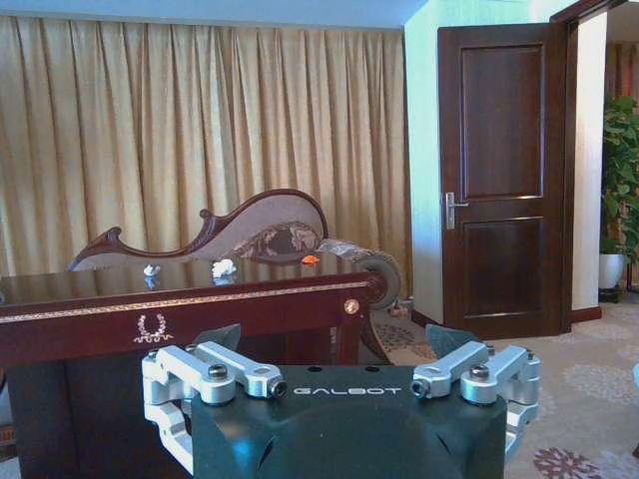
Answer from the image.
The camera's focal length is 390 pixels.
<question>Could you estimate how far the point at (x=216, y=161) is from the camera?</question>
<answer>It's about 3024 mm away.</answer>
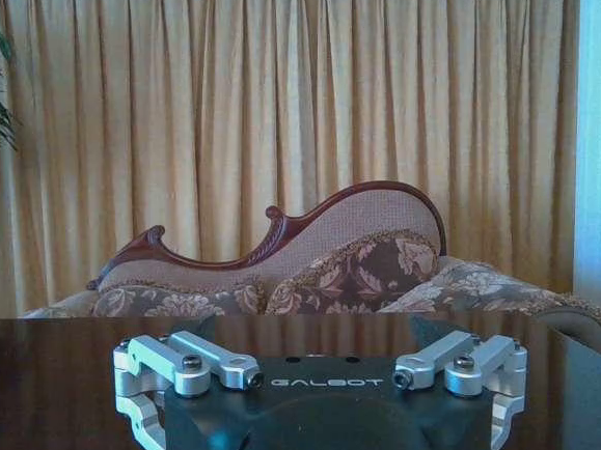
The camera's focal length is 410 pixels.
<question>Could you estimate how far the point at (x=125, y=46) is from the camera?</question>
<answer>It's about 2379 mm away.</answer>
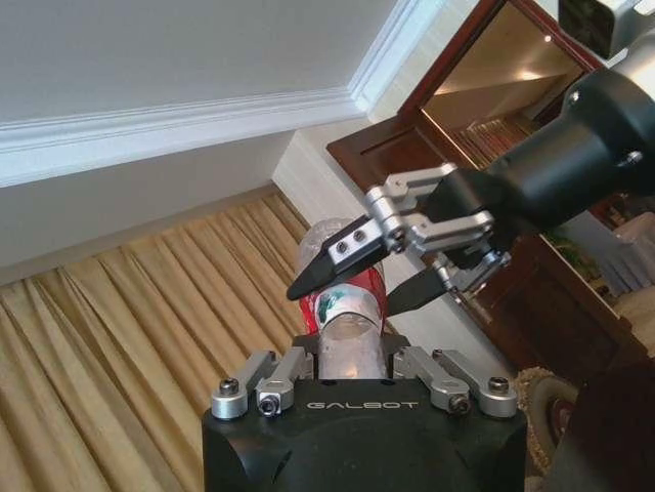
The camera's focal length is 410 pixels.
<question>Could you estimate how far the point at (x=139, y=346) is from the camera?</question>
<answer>It's about 2081 mm away.</answer>
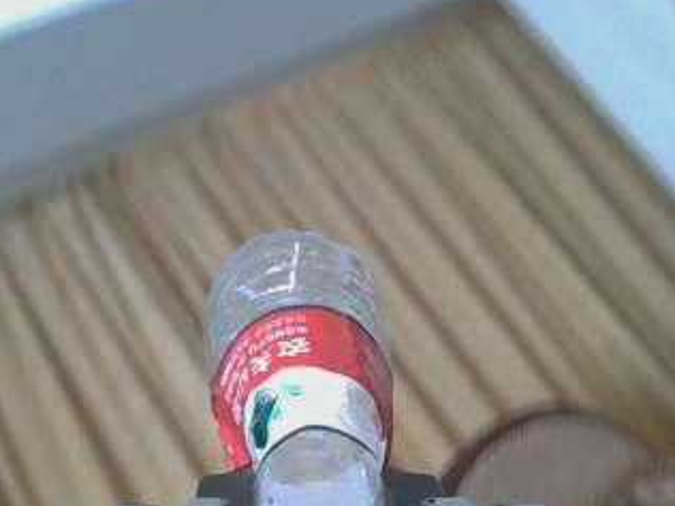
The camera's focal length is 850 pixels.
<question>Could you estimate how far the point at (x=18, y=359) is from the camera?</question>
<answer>It's about 1846 mm away.</answer>
